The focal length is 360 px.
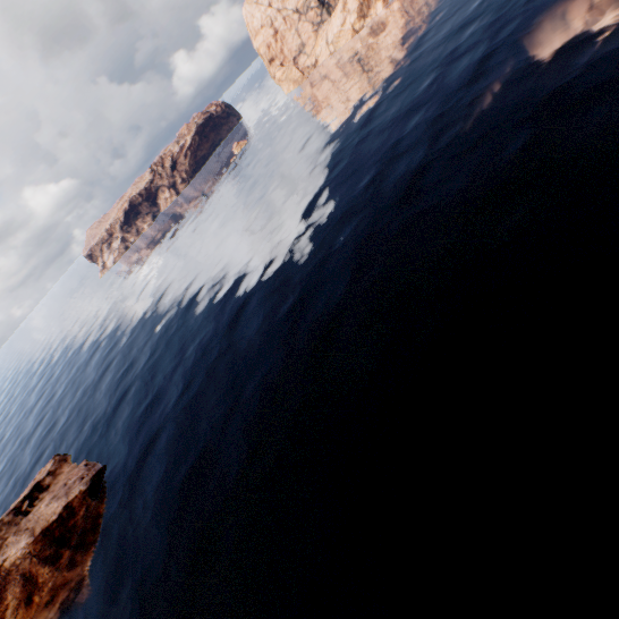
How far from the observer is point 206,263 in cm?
7485

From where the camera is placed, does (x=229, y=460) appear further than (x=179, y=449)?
No

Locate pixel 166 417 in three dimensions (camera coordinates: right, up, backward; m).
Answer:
(-18.30, -13.75, -48.27)

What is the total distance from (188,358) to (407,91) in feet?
175

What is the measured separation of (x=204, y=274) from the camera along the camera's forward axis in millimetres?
71553

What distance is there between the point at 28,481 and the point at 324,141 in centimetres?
8460

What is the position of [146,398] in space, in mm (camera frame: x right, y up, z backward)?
(-24148, -13096, -56129)

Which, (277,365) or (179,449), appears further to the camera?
(179,449)

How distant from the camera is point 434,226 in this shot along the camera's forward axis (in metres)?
33.3

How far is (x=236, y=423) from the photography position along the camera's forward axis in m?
37.2

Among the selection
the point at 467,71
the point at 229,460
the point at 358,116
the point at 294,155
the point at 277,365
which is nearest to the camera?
the point at 229,460

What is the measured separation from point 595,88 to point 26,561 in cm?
7520

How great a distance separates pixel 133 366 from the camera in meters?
68.8

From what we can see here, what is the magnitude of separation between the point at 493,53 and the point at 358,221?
28.2 m

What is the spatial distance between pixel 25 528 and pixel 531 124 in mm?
72212

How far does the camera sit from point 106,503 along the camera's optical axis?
46.2 meters

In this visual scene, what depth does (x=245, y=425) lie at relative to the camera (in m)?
36.0

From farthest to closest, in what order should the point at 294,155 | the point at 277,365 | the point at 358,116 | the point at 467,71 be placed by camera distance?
1. the point at 294,155
2. the point at 358,116
3. the point at 467,71
4. the point at 277,365

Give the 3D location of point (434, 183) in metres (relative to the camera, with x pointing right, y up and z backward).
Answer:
(13.26, 13.42, -37.10)

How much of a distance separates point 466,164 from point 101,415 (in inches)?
2673

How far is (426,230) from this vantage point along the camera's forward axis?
111 ft

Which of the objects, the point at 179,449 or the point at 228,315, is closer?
the point at 179,449

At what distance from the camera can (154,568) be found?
1318 inches
